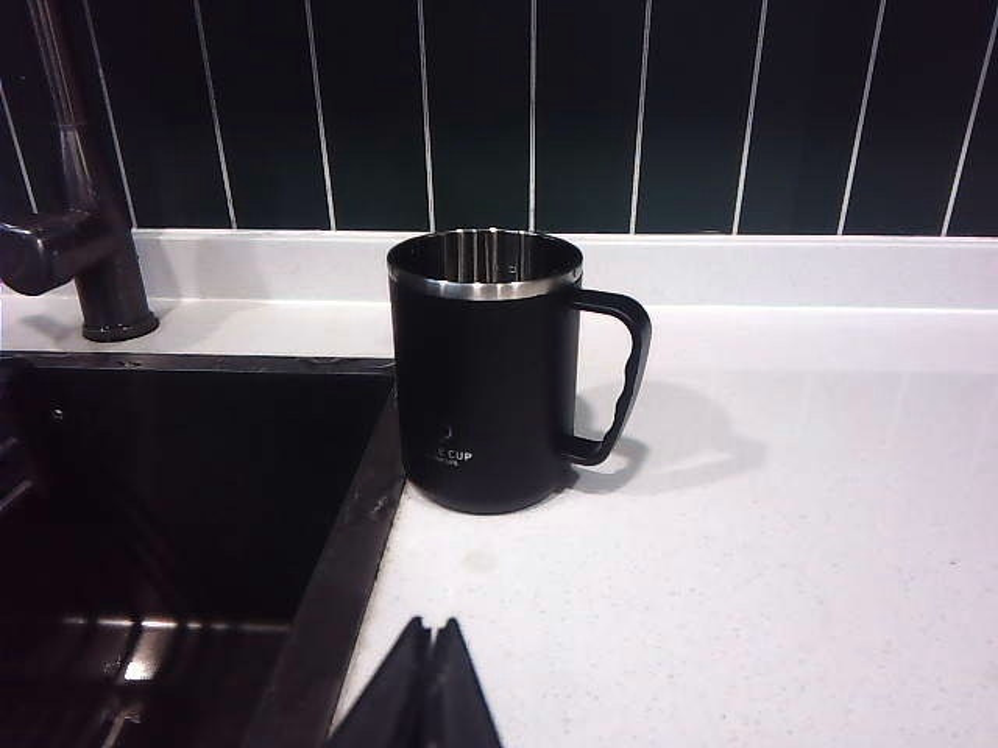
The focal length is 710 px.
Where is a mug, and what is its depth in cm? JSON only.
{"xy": [487, 299], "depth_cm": 27.8}
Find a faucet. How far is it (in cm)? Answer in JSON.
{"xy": [81, 245], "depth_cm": 44.7}
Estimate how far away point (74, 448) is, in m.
0.47
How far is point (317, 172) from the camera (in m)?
0.53
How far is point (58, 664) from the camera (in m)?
0.49
